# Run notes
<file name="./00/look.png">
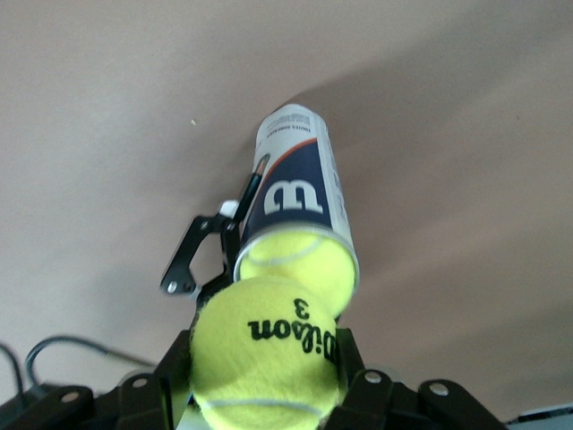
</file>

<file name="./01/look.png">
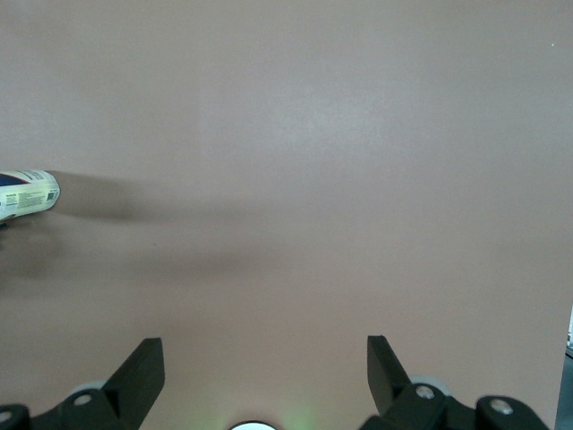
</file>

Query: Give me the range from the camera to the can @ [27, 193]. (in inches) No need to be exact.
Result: Somewhere near 21 inches.
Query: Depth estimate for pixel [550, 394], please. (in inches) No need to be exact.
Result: The camera is 30 inches from pixel [550, 394].
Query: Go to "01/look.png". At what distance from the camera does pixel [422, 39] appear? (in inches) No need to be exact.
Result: Around 24 inches.
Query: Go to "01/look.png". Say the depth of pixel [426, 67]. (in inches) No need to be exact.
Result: Its depth is about 25 inches.
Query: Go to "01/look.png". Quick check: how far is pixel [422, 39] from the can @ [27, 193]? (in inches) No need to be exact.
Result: The distance is about 28 inches.
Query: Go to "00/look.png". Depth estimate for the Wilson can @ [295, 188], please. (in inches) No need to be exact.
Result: I'd estimate 9 inches.
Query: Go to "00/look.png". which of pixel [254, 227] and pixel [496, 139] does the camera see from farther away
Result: Pixel [496, 139] lies farther out.
